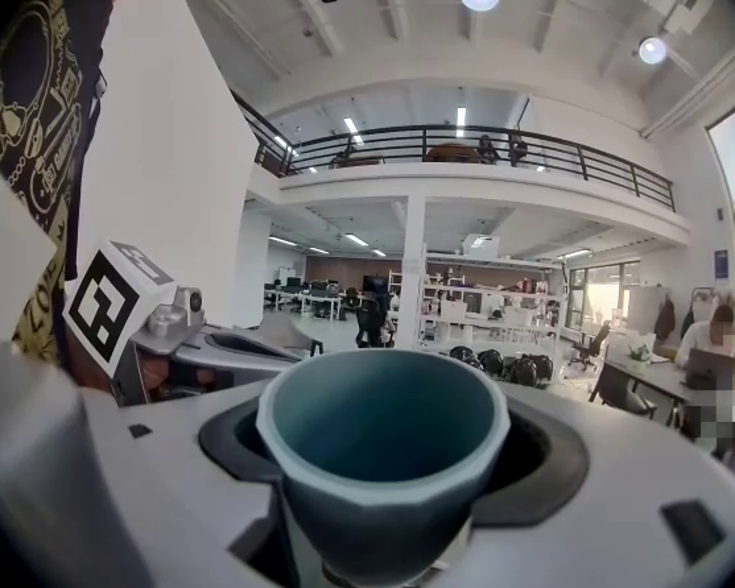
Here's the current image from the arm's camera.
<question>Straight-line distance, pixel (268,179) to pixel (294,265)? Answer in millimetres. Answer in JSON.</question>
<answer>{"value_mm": 3940}</answer>
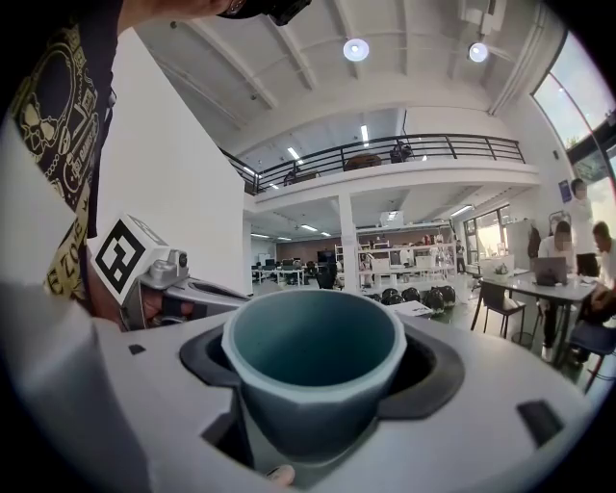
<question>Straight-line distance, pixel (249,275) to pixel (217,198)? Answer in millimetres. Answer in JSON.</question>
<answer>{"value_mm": 4393}</answer>
